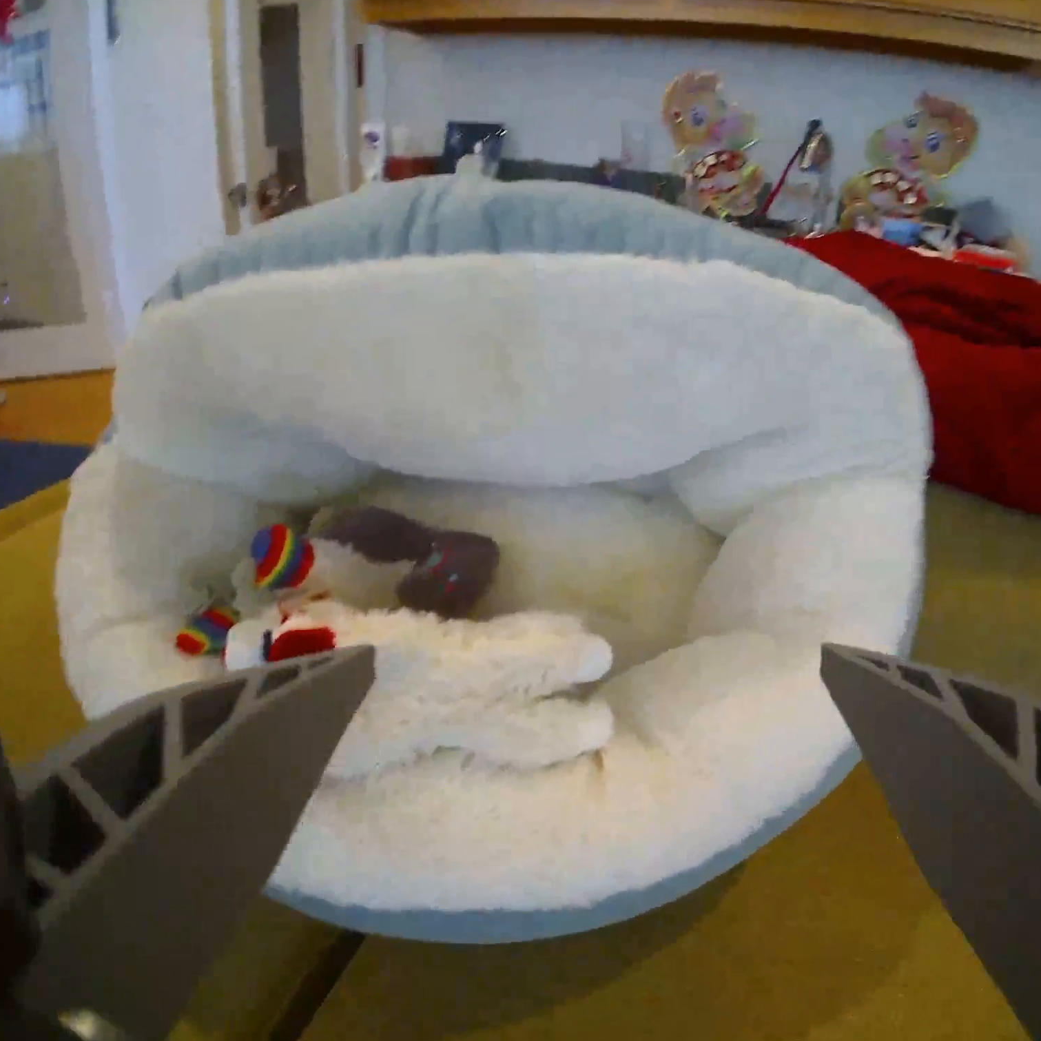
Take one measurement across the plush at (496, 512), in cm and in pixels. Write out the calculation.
True span ≈ 35.1 cm
Opposite edges: (449, 939), (533, 182)
Span in the image = sqrt((533 - 449)^2 + (939 - 182)^2) = 762 px
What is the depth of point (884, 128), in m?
1.66
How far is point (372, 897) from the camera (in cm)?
26.4
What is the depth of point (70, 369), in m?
2.91
